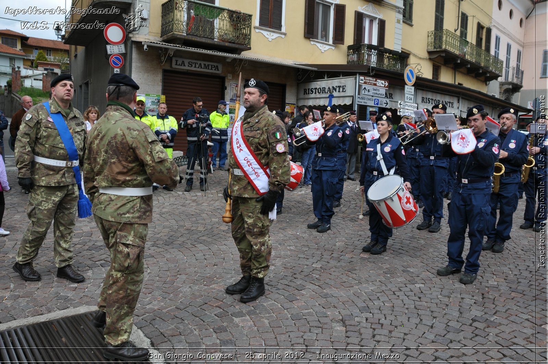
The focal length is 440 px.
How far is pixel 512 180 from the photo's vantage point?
7055 mm

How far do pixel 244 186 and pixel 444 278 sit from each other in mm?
2868

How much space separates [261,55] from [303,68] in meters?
1.82

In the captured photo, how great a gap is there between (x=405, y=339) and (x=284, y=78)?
15.9 metres

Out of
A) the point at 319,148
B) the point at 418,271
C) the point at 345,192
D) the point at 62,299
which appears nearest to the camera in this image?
the point at 62,299

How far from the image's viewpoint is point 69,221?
500cm

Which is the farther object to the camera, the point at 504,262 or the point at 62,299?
the point at 504,262

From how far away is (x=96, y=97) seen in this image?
19453mm

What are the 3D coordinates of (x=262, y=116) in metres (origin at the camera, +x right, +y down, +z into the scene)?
(-0.12, -0.67, 4.49)

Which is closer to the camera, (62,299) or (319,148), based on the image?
(62,299)

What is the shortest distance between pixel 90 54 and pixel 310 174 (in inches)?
568

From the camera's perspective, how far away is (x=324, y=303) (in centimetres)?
454

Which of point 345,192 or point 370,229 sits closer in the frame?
point 370,229

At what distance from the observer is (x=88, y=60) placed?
70.5 ft

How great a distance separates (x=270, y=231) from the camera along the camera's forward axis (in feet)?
24.1

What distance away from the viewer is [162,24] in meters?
15.0

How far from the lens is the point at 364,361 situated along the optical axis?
11.4ft

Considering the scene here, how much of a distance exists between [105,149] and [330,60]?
17546 mm

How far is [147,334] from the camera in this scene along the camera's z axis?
378 centimetres

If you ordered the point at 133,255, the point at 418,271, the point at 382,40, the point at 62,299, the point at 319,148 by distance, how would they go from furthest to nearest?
the point at 382,40 → the point at 319,148 → the point at 418,271 → the point at 62,299 → the point at 133,255

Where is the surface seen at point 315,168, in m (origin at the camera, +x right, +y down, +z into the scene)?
(0.74, -0.24, 7.70)

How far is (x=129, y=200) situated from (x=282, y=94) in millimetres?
16161

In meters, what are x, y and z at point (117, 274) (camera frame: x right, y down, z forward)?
(-1.18, 0.70, 3.31)
